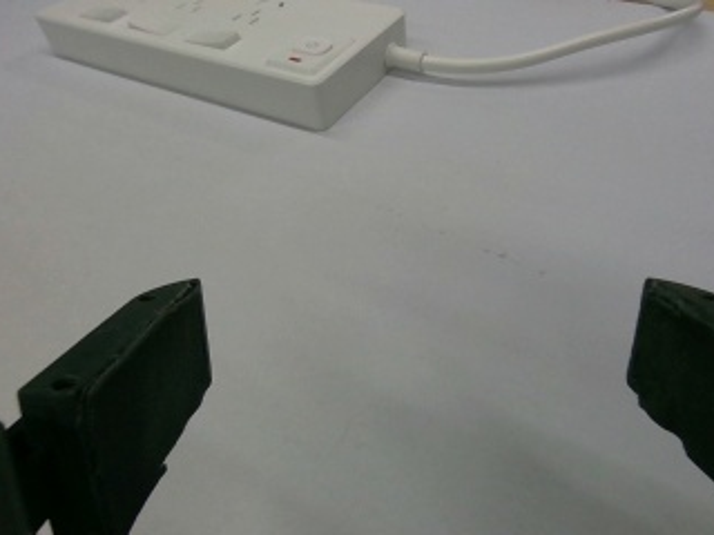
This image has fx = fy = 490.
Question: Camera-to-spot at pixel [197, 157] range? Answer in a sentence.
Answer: The camera is 227 millimetres from the spot at pixel [197, 157].

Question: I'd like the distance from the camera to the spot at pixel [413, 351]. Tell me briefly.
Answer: Looks like 149 millimetres.

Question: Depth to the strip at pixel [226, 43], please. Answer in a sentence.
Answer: I'd estimate 244 millimetres.

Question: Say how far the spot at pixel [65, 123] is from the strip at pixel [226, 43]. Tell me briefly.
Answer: Somewhere around 97 millimetres.

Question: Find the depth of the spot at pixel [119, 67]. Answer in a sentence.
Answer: I'd estimate 286 millimetres.

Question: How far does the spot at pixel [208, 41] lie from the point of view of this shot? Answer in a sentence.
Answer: The camera is 248 millimetres from the spot at pixel [208, 41].

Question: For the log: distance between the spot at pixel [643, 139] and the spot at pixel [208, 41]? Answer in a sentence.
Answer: I get 213 millimetres.

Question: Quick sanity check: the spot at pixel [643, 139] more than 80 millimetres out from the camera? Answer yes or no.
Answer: Yes

